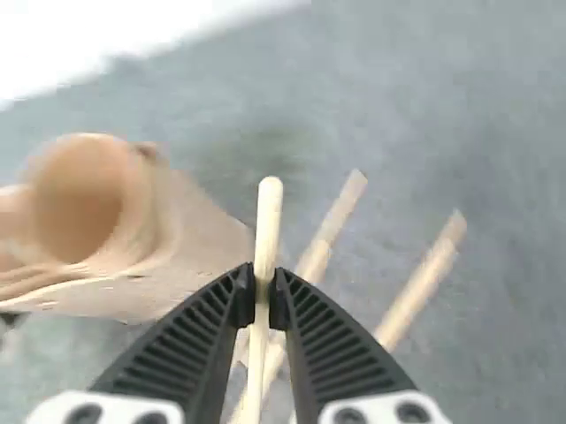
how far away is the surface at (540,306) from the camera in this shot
11.9 inches.
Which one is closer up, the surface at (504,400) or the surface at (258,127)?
The surface at (504,400).
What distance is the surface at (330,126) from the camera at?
15.8 inches.
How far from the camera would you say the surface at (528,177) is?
13.2 inches.
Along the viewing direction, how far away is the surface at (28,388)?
16.2 inches.
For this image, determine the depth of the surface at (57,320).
16.7 inches.
